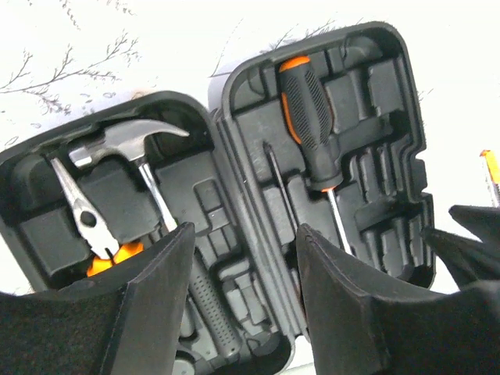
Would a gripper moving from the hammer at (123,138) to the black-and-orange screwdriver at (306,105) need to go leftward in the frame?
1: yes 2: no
2
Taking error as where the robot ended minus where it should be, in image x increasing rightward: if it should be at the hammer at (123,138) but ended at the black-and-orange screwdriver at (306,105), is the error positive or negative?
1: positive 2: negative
1
